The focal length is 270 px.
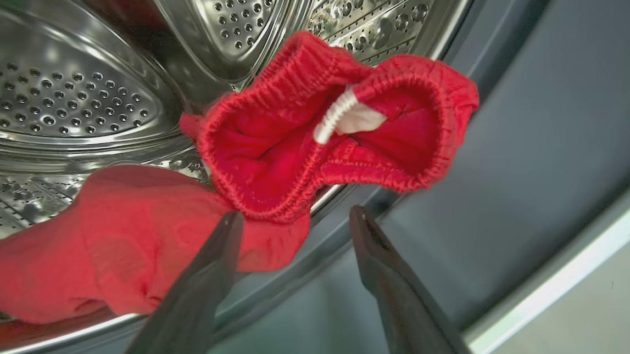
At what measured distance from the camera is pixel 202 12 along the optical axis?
0.25 meters

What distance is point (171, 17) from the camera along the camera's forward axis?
240 millimetres

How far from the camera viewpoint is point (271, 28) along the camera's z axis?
28.8 centimetres

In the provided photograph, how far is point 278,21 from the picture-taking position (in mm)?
285

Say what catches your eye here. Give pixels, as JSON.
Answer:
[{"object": "clothes", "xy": [305, 140]}]
